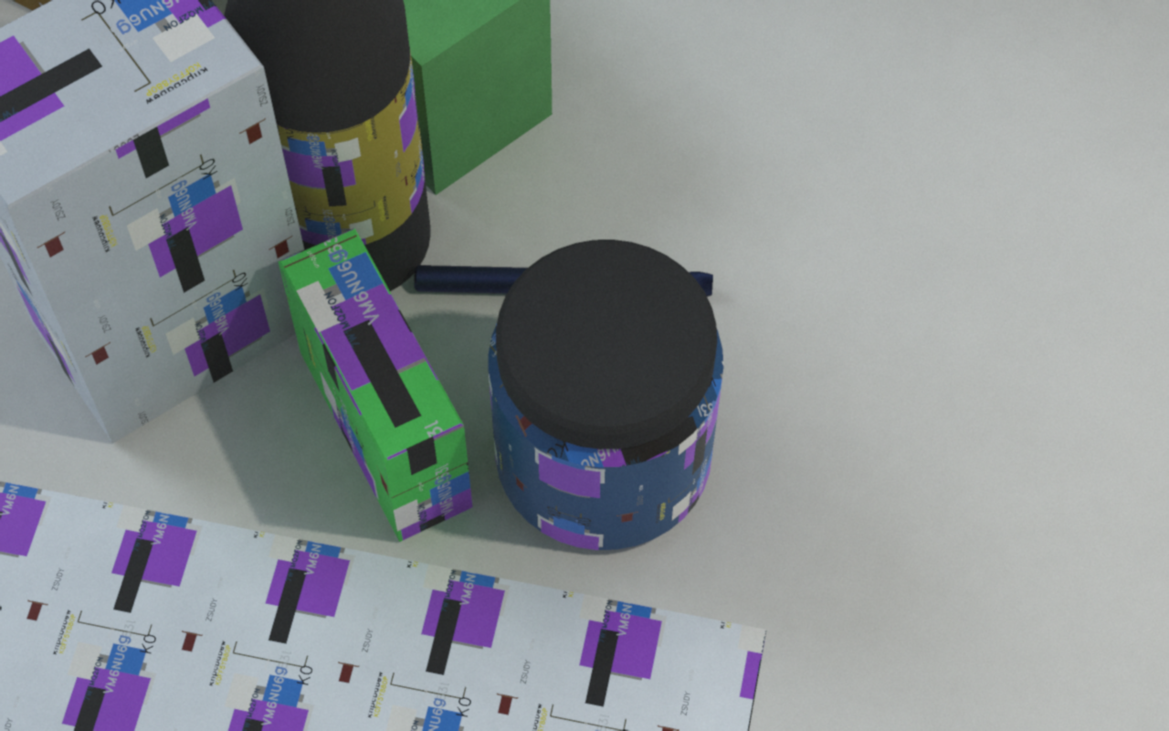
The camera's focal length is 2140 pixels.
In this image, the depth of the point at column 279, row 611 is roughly 758 mm.
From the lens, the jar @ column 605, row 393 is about 690 mm away.
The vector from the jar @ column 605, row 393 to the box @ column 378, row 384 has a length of 82 mm.
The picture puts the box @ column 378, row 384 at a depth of 721 mm.
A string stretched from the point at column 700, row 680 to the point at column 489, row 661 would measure 74 mm.
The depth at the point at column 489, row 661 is 750 mm.
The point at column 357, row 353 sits 727 mm from the camera.
